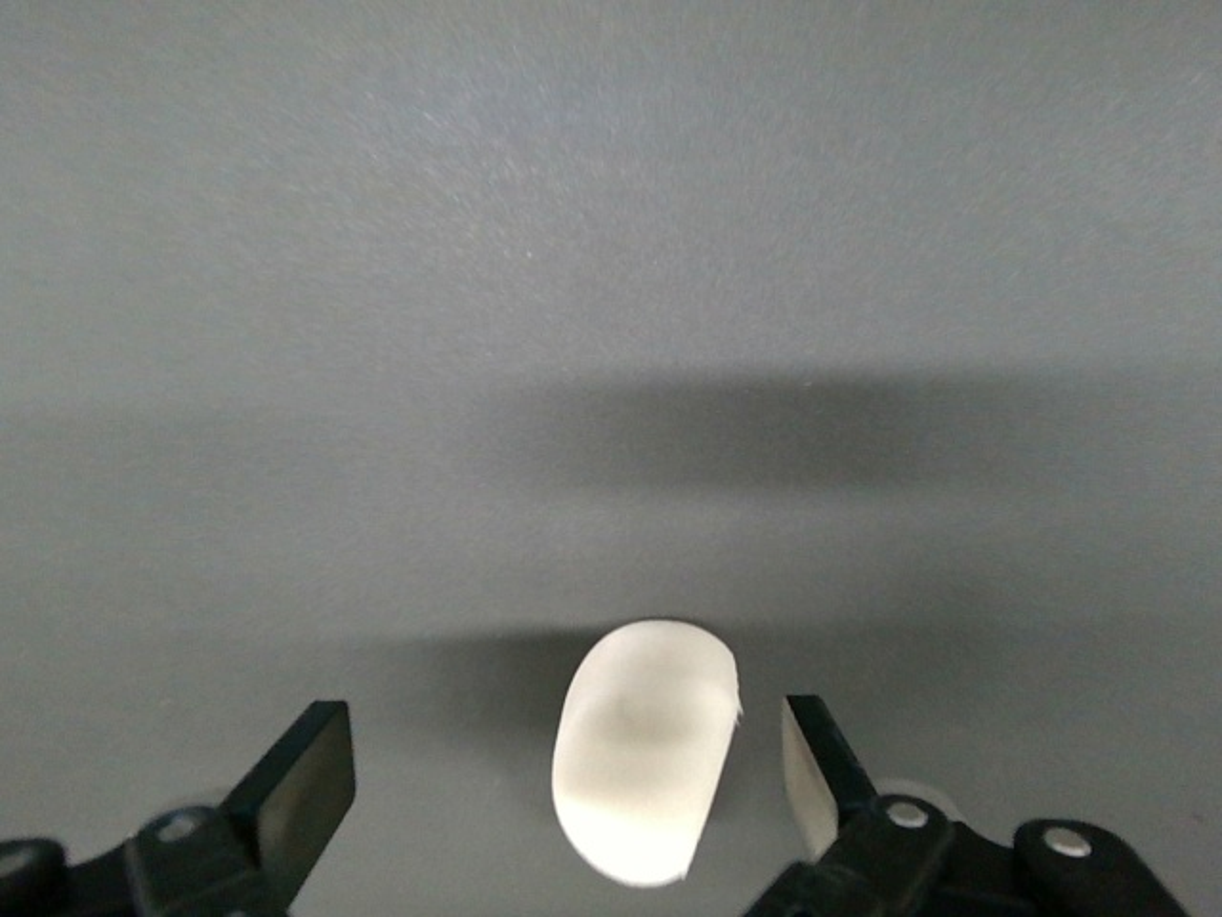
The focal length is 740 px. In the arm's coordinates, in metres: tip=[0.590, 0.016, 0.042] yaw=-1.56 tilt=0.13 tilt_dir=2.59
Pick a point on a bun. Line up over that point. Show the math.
Bun: at (648, 749)
Spot straight below the gripper: (586, 677)
Error right in the image: about 0.017 m
Error up in the image: about -0.013 m
Image right, in the arm's axes = (cos(yaw), sin(yaw)) = (cos(-1.56), sin(-1.56)) = (0.011, -1.000)
Image up, in the arm's axes = (-sin(yaw), cos(yaw)) = (1.000, 0.011)
Move = error right * image right + error up * image up = 0.017 * (0.011, -1.000) + (-0.013) * (1.000, 0.011) = (-0.013, -0.017) m
Target = tip + move = (0.590, 0.016) + (-0.013, -0.017) = (0.577, -0.001) m
Length of the move = sqrt((-0.013)^2 + (-0.017)^2) = 0.021 m
Lined up before moving (within 0.02 m)? 0.021 >= 0.02, so no
